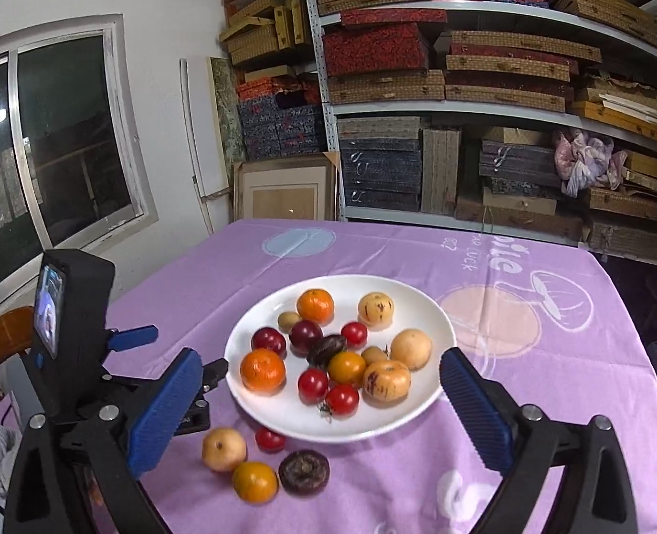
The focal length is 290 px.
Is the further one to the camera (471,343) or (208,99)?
(208,99)

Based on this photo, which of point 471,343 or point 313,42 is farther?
point 313,42

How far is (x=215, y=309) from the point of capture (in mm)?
454

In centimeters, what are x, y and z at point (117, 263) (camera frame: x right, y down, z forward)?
(-100.3, -2.0, 113.8)

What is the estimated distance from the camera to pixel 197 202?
58.58 inches

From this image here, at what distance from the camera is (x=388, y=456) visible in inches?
8.61

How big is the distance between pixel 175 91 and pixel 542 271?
66.36 inches

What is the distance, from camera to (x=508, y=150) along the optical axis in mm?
989

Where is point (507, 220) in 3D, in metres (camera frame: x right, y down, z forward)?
(0.776, -0.200, 1.089)

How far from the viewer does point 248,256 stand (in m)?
0.617

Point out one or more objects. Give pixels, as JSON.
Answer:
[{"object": "window", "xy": [62, 146]}, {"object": "plate", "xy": [396, 414]}]

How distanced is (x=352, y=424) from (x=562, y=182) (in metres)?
1.238

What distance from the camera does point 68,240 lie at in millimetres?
946

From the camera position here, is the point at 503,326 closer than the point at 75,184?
Yes

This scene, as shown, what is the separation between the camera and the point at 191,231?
1493 mm

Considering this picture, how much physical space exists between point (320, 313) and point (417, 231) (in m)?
0.362

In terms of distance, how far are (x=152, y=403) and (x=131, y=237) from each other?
4.761ft

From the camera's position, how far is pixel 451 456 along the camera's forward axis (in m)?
0.201
